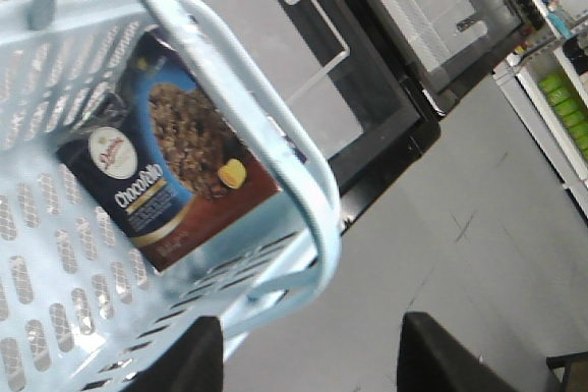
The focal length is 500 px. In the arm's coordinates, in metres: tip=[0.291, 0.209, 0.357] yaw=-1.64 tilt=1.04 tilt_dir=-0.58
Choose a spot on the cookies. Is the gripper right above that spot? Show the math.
Cookies: at (168, 153)
Where the gripper would land: (315, 347)
Error right in the image ~ 0.040 m (measured in the arm's xy plane; from this camera angle, the point appears left of the landing spot)
Error up in the image ~ 0.182 m
Image right, in the arm's axes = (cos(yaw), sin(yaw)) = (cos(-1.64), sin(-1.64)) = (-0.069, -0.998)
Image up, in the arm's axes = (-sin(yaw), cos(yaw)) = (0.998, -0.069)
Move = error right * image right + error up * image up = 0.040 * (-0.069, -0.998) + 0.182 * (0.998, -0.069) = (0.179, -0.052) m
New position = tip + move = (0.291, 0.209) + (0.179, -0.052) = (0.470, 0.157) m
Distance to move = sqrt(0.179**2 + (-0.052)**2) = 0.186 m
Lined up (within 0.02 m)? 0.186 >= 0.02, so no
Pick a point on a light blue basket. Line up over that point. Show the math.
Light blue basket: at (61, 276)
Where the gripper would land: (315, 347)
Error right in the image ~ 0.011 m (measured in the arm's xy plane; from this camera angle, the point appears left of the landing spot)
Error up in the image ~ 0.105 m
Image right, in the arm's axes = (cos(yaw), sin(yaw)) = (cos(-1.64), sin(-1.64)) = (-0.069, -0.998)
Image up, in the arm's axes = (-sin(yaw), cos(yaw)) = (0.998, -0.069)
Move = error right * image right + error up * image up = 0.011 * (-0.069, -0.998) + 0.105 * (0.998, -0.069) = (0.104, -0.018) m
New position = tip + move = (0.291, 0.209) + (0.104, -0.018) = (0.395, 0.191) m
Distance to move = sqrt(0.104**2 + (-0.018)**2) = 0.106 m
Lined up already (within 0.02 m)? 0.106 >= 0.02, so no
